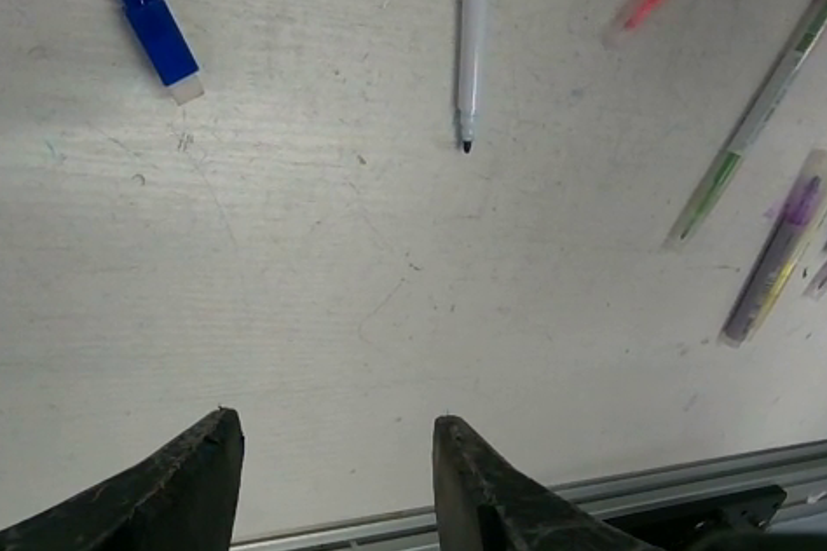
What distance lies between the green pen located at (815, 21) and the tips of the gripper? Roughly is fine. approximately 306 millimetres
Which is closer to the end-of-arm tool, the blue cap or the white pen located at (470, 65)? the blue cap
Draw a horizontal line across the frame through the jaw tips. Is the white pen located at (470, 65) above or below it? above
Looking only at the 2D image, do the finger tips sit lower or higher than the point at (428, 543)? higher
